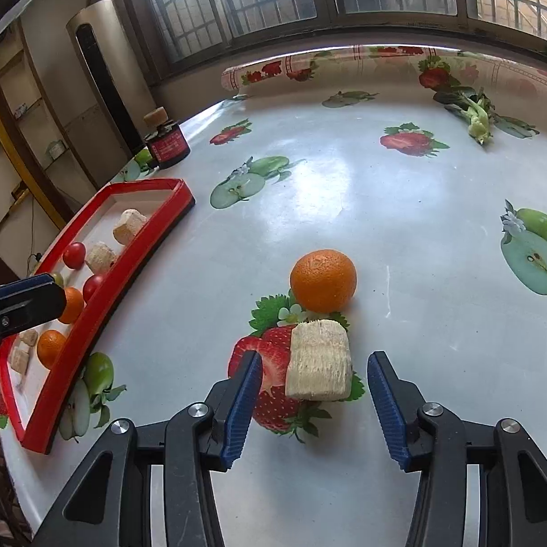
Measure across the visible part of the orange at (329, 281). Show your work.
True span ≈ 3.5 cm
Endpoints: (289, 281), (356, 281)
Span in pixels = 356 − 289 = 67 px
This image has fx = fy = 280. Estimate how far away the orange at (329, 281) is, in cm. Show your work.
Distance from the camera = focal length × true span / span in pixels = 280 × 3.5 / 67 = 14.6 cm
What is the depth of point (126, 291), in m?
0.200
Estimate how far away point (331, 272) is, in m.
0.136
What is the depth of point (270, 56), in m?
1.046
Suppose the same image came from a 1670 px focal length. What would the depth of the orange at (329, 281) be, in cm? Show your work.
Distance from the camera = focal length × true span / span in pixels = 1670 × 3.5 / 67 = 87.2 cm
